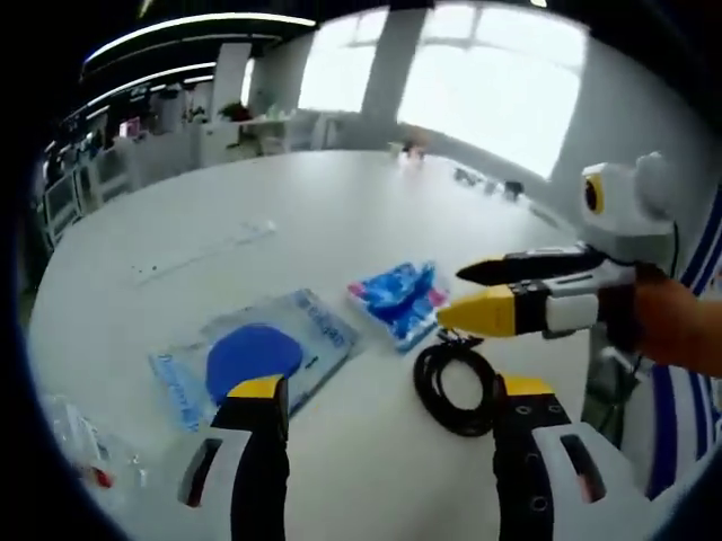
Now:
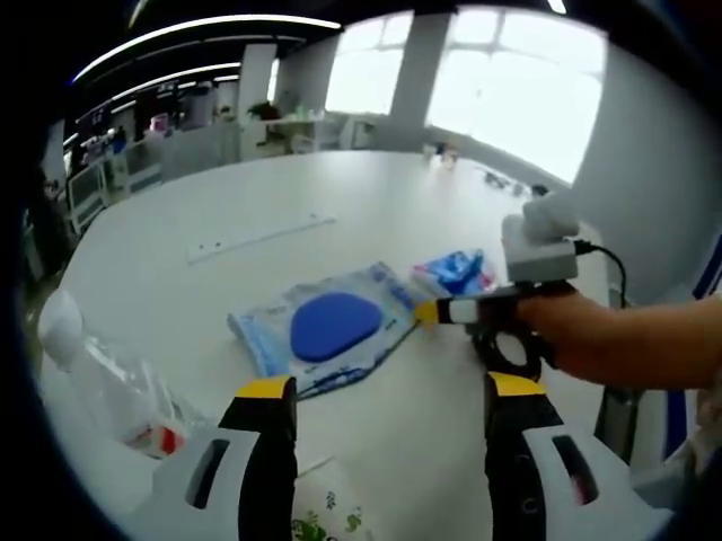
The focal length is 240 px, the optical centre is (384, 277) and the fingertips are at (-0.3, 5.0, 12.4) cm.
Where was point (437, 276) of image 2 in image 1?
[368, 300]
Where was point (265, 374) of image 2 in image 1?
[181, 420]
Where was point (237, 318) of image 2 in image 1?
[155, 359]
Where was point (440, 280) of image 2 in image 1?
[371, 305]
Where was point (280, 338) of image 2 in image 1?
[197, 379]
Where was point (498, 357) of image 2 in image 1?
[439, 398]
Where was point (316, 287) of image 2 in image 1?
[236, 319]
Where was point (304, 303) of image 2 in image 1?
[221, 338]
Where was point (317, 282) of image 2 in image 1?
[237, 312]
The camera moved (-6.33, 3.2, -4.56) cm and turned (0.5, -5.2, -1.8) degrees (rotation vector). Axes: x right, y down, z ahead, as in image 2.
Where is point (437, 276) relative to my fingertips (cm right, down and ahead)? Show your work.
Match in image 1: (368, 300)
Lens distortion: small
Corrected for the turn = (368, 300) rotated by (-0.5, 5.2, 1.8) degrees = (389, 302)
Disparity in x = 389 − 437 = -48 px
Pixels from centre = 389 − 384 = 5 px
Depth = (focal length × move right − pixels from centre × move ahead) ÷ disparity = (240 × (-6.33) − 5 × (-4.56)) ÷ (-48) = (-1519.2 − (-22.8)) ÷ (-48) = -1496.4 ÷ (-48) = 31.2 cm
Right of the camera = (x − centre x) × depth ÷ focal length = (437 − 384) × 31.2 ÷ 240 = 6.9 cm
Down from the camera = (y − centre y) × depth ÷ focal length = (276 − 277) × 31.2 ÷ 240 = -0.1 cm
Offset = (right, down, depth) − fingertips = (6.9, -0.1, 31.2) − (-0.3, 5.0, 12.4) = (7.2, -5.1, 18.8) cm
Between the fingers? no
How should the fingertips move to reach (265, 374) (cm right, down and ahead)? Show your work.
Match in image 1: (181, 420)
Lens distortion: too large to triangulate
Estimated depth ≈ 18.4 cm
Right of the camera ≈ -10.7 cm
Down from the camera ≈ 8.7 cm
Offset = (right, down, depth) − fingertips = (-10.7, 8.7, 18.4) − (-0.3, 5.0, 12.4) = (-10.4, 3.7, 6.0) cm
Between the fingers? no
